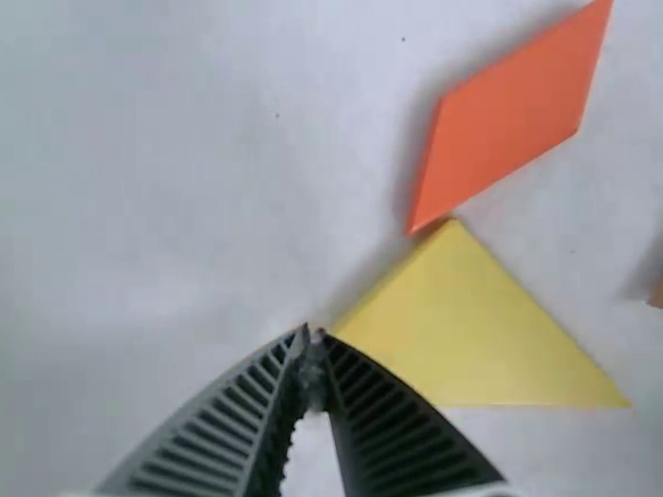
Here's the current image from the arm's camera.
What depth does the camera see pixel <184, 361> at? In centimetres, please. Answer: 14.1 centimetres from the camera.
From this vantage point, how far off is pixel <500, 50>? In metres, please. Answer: 0.131 metres, roughly.
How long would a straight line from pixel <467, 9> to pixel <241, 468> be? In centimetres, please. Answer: ~11.7 centimetres
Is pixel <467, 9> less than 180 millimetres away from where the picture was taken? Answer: yes
